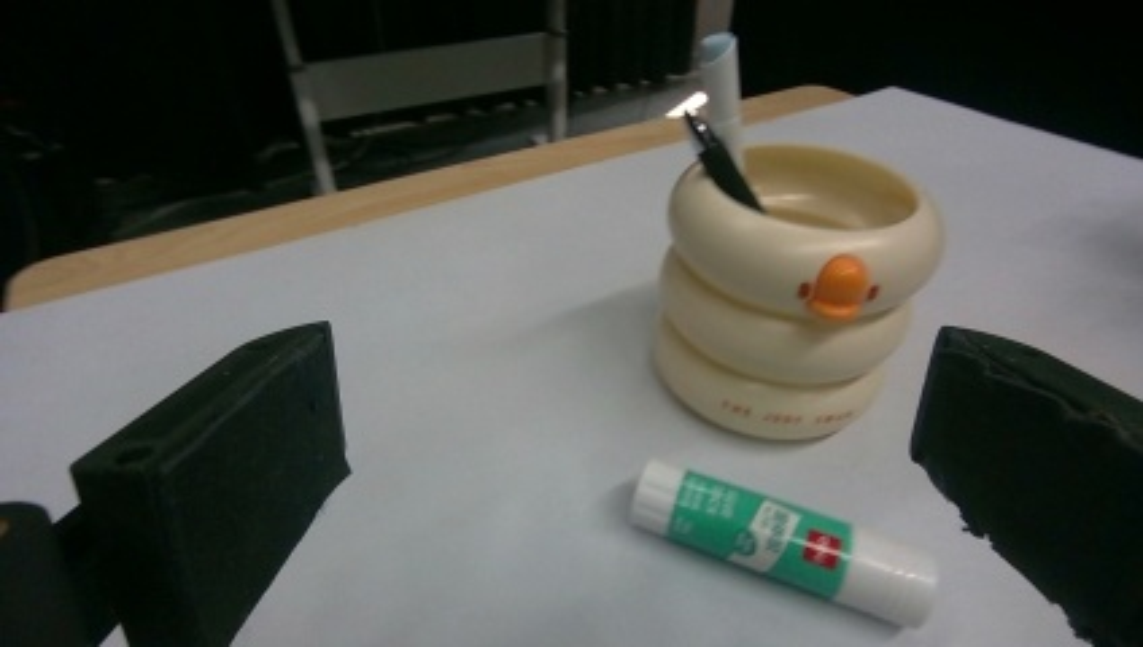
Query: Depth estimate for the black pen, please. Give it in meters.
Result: Along the camera's viewing axis, the black pen is 0.218 meters out.
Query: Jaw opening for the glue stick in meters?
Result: A gripper closing on the glue stick needs an opening of about 0.024 meters.
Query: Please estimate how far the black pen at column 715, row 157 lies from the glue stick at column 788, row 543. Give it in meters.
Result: As the crow flies, the black pen at column 715, row 157 to the glue stick at column 788, row 543 is 0.138 meters.
